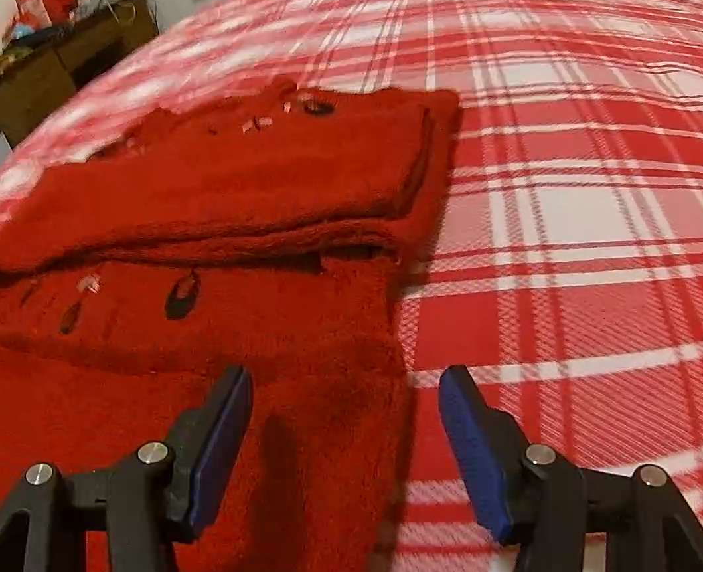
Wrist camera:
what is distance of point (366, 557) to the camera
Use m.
Approx. 0.099 m.
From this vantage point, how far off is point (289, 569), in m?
Approx. 0.099 m.
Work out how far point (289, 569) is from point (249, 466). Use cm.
Approx. 3.9 cm.
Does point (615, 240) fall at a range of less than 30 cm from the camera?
Yes.
